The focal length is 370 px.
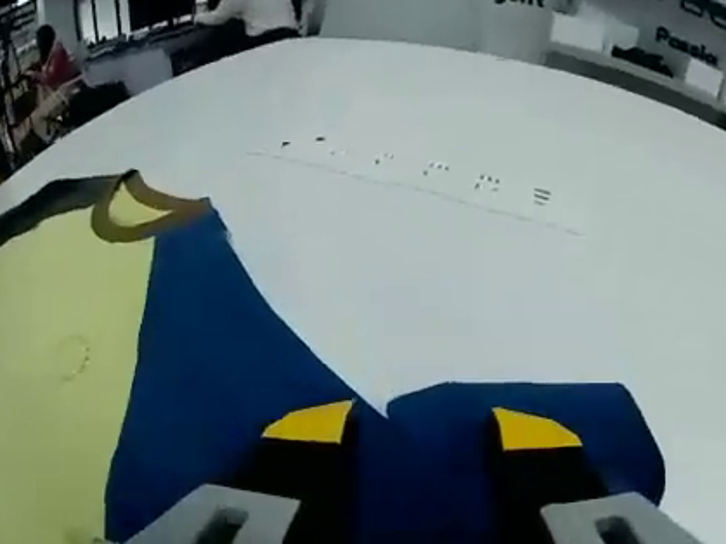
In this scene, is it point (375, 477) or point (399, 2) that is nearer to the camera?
point (375, 477)

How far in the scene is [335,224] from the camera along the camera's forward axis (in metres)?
0.23

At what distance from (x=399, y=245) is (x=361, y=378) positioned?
9.1cm

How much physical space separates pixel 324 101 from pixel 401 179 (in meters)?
0.21

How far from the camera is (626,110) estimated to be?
448mm

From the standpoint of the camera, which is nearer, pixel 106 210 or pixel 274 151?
pixel 106 210

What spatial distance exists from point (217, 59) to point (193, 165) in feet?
6.67

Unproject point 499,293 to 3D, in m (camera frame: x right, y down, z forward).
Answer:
(0.073, 0.012, 0.187)

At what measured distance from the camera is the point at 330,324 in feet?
0.58

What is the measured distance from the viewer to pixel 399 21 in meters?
0.80

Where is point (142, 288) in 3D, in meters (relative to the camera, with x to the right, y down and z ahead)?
(-0.134, 0.012, 0.192)

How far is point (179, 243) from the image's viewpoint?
0.22 metres

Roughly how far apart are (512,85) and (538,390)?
51.4 centimetres

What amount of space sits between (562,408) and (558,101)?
0.49 meters

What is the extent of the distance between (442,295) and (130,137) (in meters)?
0.44

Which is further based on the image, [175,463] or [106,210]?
[106,210]

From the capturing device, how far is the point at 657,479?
3.42 inches

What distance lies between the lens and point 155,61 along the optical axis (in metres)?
1.57

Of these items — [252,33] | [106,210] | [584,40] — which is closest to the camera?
[106,210]

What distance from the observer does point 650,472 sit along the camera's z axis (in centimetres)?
9.0

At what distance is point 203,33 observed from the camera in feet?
5.33

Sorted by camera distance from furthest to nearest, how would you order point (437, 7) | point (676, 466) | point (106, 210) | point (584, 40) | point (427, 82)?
1. point (584, 40)
2. point (437, 7)
3. point (427, 82)
4. point (106, 210)
5. point (676, 466)

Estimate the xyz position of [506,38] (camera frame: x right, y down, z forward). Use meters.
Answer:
(0.879, -1.490, 1.854)
